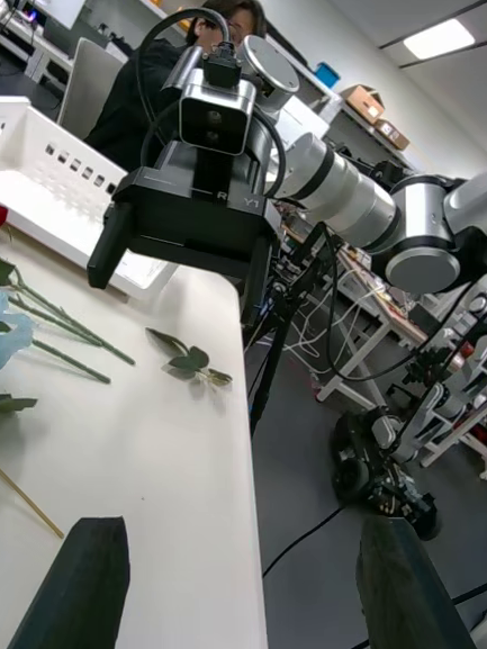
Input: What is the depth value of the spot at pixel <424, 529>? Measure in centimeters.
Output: 223.9 centimeters
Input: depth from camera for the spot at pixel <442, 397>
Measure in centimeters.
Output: 220.4 centimeters
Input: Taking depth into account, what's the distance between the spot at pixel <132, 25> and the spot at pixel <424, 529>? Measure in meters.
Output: 5.581 meters
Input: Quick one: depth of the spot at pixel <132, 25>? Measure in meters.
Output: 4.847 meters
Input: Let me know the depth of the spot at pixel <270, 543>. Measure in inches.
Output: 64.2 inches
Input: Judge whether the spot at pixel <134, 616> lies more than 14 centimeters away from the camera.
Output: Yes
